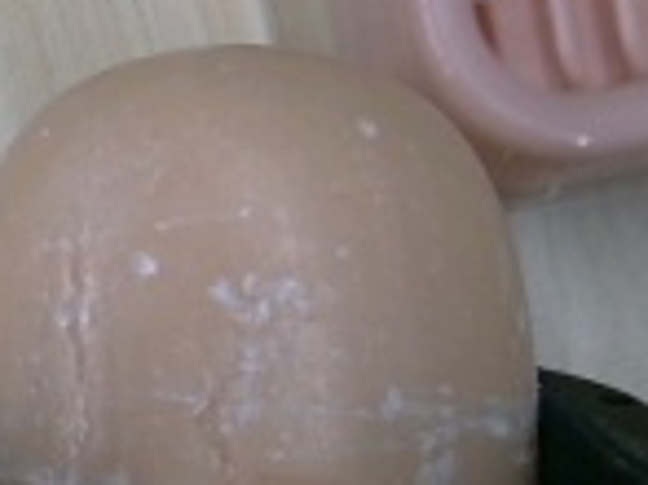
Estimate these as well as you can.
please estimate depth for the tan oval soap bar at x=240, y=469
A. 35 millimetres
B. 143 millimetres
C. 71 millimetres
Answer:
C. 71 millimetres
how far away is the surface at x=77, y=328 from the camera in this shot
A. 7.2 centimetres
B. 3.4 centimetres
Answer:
A. 7.2 centimetres
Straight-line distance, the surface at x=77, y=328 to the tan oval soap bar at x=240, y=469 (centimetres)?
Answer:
1.6 centimetres.
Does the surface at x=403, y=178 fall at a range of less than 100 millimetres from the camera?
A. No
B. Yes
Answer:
B. Yes
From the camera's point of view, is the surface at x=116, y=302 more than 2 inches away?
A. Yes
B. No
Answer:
A. Yes
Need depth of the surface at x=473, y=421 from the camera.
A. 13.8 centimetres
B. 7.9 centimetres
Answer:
B. 7.9 centimetres
